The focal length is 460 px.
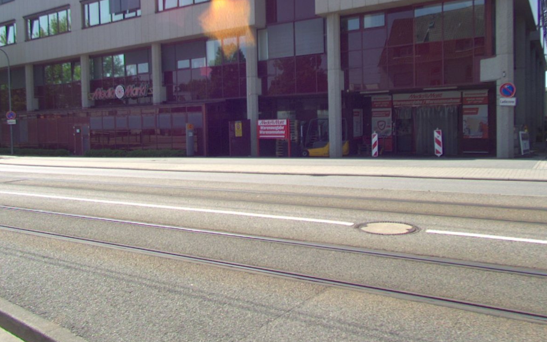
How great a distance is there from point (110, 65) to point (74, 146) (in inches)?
247

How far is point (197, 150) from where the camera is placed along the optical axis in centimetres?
2662

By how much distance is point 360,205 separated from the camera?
7665 millimetres

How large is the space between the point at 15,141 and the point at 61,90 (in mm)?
5375

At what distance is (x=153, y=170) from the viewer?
1772cm

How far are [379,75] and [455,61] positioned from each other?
3.47 m

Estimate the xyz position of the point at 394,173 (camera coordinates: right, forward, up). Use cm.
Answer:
(340, 1347, -5)

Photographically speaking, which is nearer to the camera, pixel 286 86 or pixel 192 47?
pixel 286 86

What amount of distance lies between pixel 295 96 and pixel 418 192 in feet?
52.7

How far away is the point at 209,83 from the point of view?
28.1m

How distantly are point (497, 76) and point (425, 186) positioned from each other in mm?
11441

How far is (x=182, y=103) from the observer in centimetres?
2936

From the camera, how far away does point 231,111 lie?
28361mm

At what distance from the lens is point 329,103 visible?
89.3ft

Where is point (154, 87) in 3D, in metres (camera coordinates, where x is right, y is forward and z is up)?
(-7.77, 29.35, 5.29)

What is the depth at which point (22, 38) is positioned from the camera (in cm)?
3591

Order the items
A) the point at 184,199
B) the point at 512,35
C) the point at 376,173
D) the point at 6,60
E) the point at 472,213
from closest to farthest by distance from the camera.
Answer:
the point at 472,213, the point at 184,199, the point at 376,173, the point at 512,35, the point at 6,60

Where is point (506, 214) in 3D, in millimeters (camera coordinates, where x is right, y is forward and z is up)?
(3167, 6670, -568)

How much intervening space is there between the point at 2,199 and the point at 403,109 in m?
22.7

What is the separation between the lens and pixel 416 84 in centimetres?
2199

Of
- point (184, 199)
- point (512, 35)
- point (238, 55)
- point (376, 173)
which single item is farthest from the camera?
point (238, 55)

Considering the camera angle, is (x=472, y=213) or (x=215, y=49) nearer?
(x=472, y=213)

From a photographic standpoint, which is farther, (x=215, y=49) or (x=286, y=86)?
(x=215, y=49)
